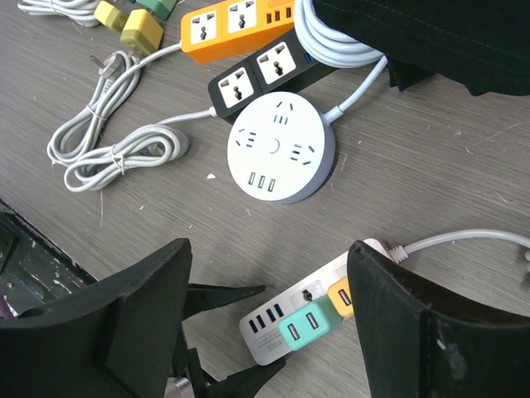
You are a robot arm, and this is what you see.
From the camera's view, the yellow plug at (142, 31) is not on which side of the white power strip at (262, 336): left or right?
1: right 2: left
1
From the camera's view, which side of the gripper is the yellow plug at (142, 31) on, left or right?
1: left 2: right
1
